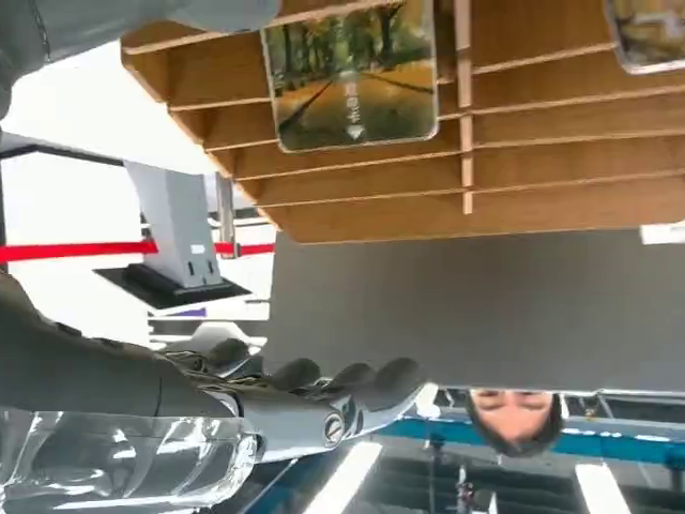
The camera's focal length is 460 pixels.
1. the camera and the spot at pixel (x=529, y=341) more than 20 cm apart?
yes
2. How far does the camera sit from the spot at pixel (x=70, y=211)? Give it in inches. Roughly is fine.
115
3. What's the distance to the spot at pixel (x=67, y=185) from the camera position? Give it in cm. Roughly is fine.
294
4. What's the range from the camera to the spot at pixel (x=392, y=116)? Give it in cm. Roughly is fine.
15
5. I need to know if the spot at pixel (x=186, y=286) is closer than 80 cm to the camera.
no
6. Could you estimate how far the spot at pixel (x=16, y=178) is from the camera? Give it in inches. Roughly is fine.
110
